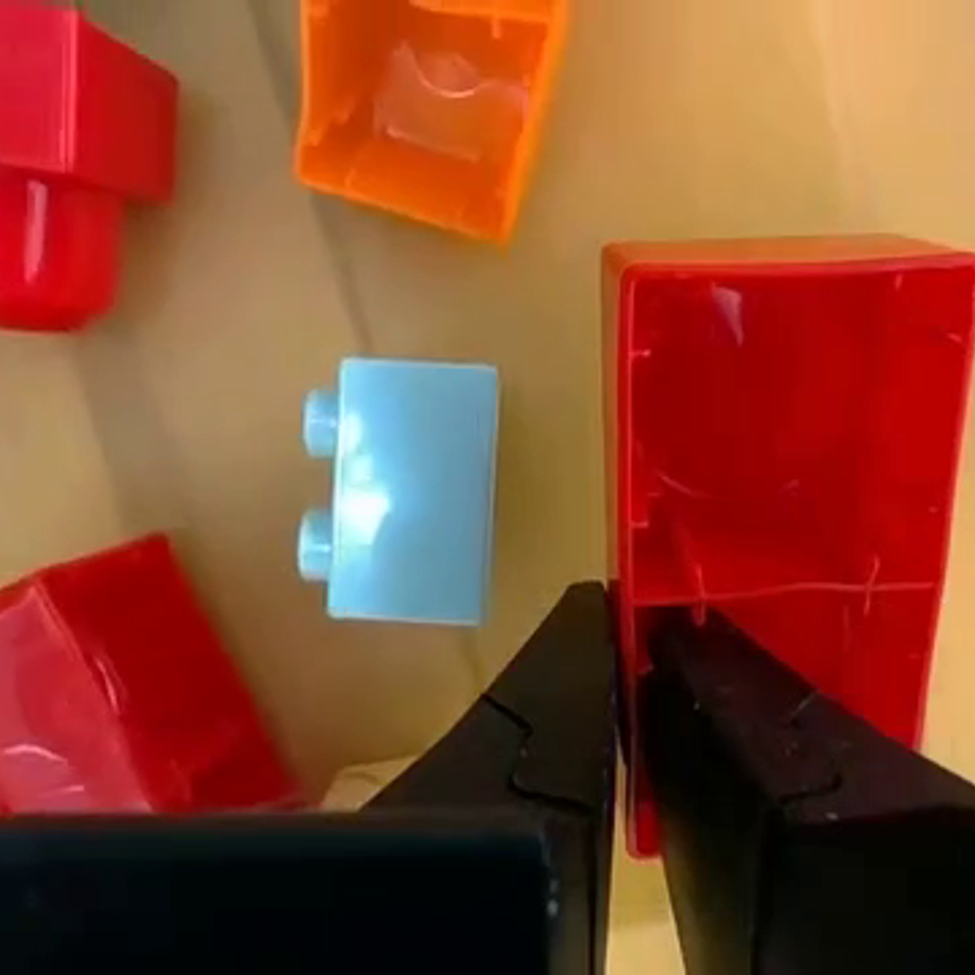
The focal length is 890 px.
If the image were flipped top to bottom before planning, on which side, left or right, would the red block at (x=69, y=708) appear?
Left.
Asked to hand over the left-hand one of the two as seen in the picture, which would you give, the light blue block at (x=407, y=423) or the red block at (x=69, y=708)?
The red block.
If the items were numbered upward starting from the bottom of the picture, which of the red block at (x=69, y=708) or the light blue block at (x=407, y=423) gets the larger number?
The light blue block.
